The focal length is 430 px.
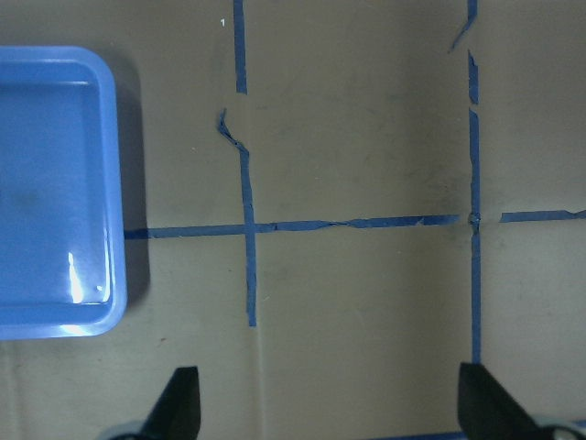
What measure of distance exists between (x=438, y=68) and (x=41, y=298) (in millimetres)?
460

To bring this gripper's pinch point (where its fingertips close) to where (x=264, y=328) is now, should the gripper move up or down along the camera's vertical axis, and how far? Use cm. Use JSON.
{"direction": "down", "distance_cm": 5.4}

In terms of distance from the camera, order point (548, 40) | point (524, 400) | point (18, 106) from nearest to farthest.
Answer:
point (18, 106), point (548, 40), point (524, 400)

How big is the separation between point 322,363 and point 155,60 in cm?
34.9

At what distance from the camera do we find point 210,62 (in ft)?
1.36

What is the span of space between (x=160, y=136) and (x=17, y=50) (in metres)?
0.14

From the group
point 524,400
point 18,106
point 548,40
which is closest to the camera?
point 18,106

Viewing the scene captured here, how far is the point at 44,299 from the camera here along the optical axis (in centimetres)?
42.3

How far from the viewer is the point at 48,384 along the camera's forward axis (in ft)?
1.41

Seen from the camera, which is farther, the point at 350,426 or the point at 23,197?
the point at 350,426

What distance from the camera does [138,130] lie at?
1.366 feet

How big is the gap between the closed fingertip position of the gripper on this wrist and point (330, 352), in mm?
299

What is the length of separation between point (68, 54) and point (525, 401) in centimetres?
57.9

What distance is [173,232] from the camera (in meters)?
0.43

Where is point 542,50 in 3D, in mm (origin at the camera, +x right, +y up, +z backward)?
(256, 175, -439)

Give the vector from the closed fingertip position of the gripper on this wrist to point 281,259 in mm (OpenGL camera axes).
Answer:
(-25, 17, -276)

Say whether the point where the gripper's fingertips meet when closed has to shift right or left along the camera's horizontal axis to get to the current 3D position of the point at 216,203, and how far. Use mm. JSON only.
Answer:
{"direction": "left", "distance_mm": 90}

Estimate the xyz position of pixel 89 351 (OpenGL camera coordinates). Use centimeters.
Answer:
(-20.8, -13.3, -43.0)

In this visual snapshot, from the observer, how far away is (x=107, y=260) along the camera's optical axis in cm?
42.3

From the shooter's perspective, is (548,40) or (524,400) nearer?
(548,40)

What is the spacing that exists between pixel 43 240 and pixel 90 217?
0.05m

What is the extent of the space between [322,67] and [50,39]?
0.861 feet

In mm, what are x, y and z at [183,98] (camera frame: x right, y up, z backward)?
(-109, 119, -417)

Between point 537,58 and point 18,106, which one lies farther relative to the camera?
point 537,58

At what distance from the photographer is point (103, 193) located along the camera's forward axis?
41.8 cm

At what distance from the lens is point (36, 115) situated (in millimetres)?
408

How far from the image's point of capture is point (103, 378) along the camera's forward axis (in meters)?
0.43
